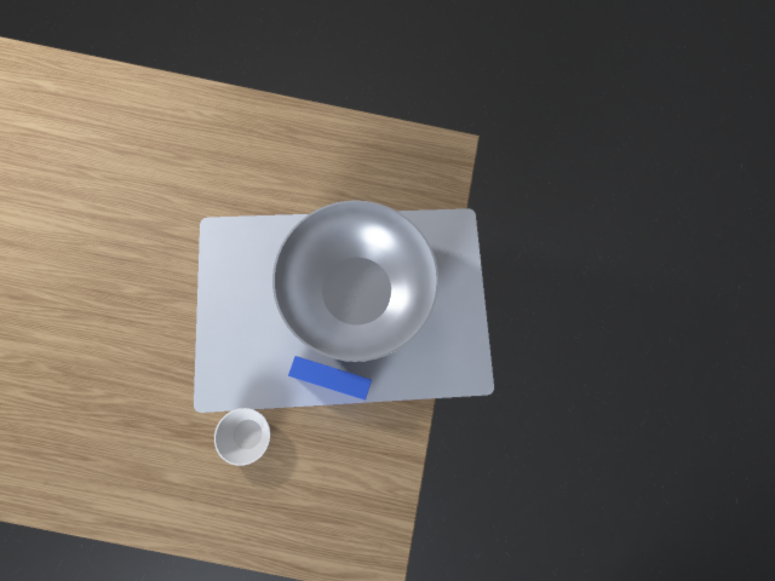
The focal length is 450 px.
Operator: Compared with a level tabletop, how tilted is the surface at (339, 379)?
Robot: 0 deg.
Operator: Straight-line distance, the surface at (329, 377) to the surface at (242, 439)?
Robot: 173 mm.
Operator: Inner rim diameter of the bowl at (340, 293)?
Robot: 238 mm.
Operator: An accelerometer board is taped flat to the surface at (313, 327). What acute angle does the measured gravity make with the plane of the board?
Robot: 46 deg.
